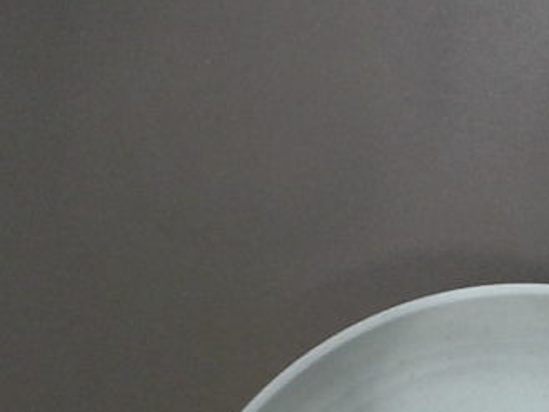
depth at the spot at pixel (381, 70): 24 cm.
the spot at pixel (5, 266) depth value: 22 cm.
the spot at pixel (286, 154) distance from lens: 23 cm.
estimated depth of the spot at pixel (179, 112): 23 cm.
